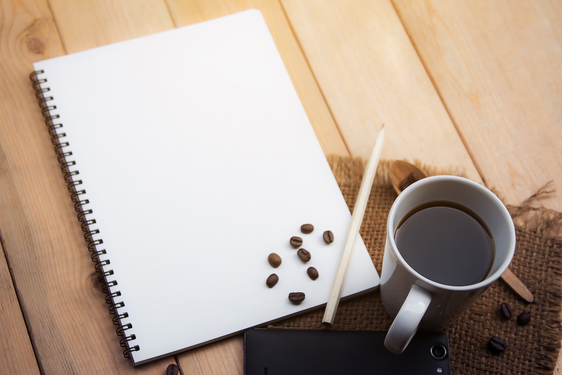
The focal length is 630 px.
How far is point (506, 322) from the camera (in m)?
0.409
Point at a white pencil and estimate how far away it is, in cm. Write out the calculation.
Position in the image: (354, 228)
Edge pixels: (327, 324), (383, 125)
Apparent size = √((383 - 327)² + (324 - 125)²) = 207 px
Physical size ≈ 13.8 cm
Depth = focal length · physical size / apparent size = 630 · 13.8 / 207 = 42.0 cm
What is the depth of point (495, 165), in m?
0.443
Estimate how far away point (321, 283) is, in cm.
41.4
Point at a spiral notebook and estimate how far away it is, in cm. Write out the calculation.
Position in the image: (196, 181)
Edge pixels: (126, 43), (266, 322)
Apparent size = √((266 - 126)² + (322 - 43)²) = 312 px
Physical size ≈ 21.6 cm
Depth = focal length · physical size / apparent size = 630 · 21.6 / 312 = 43.6 cm
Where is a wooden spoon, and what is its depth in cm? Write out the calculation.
Position in the image: (415, 174)
Edge pixels: (392, 163), (531, 300)
Apparent size = √((531 - 392)² + (300 - 163)²) = 195 px
Physical size ≈ 13.4 cm
Depth = focal length · physical size / apparent size = 630 · 13.4 / 195 = 43.3 cm
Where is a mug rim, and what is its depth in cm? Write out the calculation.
Position in the image: (428, 280)
Edge pixels: (389, 212), (513, 256)
Apparent size = √((513 - 389)² + (256 - 212)²) = 132 px
Physical size ≈ 7.2 cm
Depth = focal length · physical size / apparent size = 630 · 7.2 / 132 = 34.4 cm
